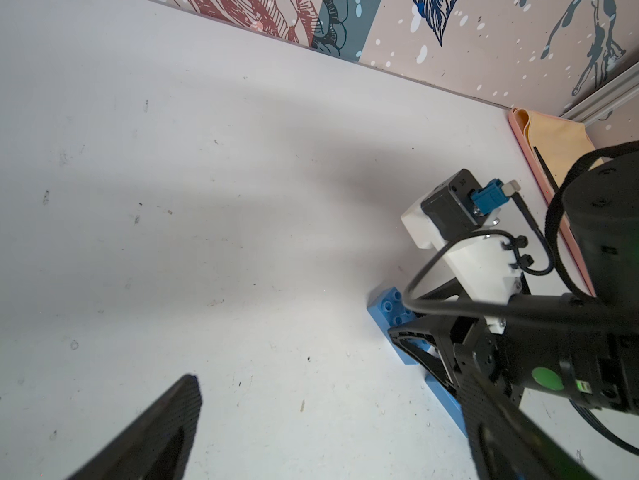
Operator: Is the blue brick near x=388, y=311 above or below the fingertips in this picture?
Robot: Above
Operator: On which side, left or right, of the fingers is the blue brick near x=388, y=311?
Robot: Right
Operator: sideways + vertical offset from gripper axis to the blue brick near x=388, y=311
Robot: 2.2 in right, 3.6 in down
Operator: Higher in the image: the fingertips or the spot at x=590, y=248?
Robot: The spot at x=590, y=248
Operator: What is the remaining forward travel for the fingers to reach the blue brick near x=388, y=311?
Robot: 5.2 in
